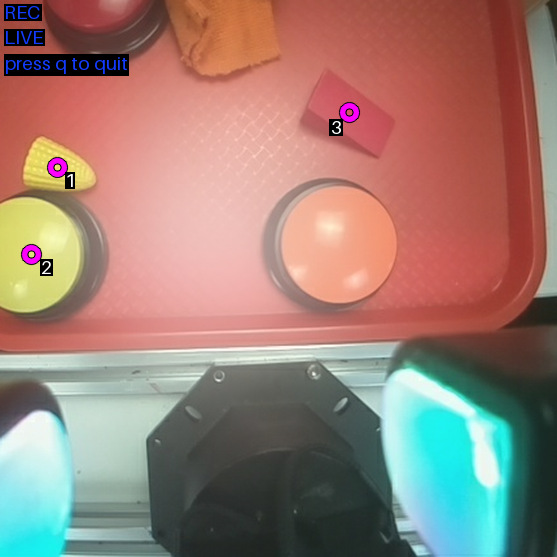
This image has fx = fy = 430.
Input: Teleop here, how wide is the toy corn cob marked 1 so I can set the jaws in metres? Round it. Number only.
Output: 0.03
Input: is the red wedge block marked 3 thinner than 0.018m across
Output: nope
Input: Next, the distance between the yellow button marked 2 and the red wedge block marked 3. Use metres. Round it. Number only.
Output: 0.23
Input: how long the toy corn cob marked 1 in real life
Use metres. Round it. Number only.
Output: 0.04
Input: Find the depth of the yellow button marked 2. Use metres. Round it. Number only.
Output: 0.26
